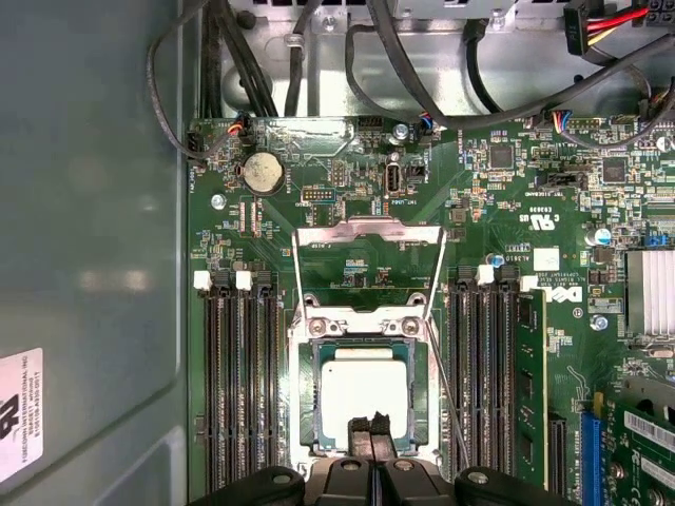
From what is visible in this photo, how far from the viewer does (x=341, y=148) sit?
0.215m

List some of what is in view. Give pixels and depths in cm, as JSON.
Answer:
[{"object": "cpu", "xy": [364, 392], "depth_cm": 20.5}, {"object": "cover", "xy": [366, 225], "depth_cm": 15.9}]

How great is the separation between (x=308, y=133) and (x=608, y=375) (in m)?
0.198

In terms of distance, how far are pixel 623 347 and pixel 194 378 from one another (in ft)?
0.723

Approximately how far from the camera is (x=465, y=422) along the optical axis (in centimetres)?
21.1

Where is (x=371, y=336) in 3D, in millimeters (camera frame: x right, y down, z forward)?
(18, 39, 209)

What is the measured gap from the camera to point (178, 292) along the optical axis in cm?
20.8

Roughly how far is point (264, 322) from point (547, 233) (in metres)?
0.152

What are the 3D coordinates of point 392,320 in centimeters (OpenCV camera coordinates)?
(2.8, 3.0, 20.7)

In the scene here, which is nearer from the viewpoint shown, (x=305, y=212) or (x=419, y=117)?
(x=419, y=117)

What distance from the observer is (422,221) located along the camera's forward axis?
0.702ft

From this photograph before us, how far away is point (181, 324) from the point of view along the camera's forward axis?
0.209m

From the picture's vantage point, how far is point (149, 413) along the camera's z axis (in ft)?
0.580

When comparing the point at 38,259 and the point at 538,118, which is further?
the point at 538,118

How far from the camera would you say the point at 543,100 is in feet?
0.672

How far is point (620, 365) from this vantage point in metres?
0.211

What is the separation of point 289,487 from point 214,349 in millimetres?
129

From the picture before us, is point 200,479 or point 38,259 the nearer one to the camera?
point 38,259
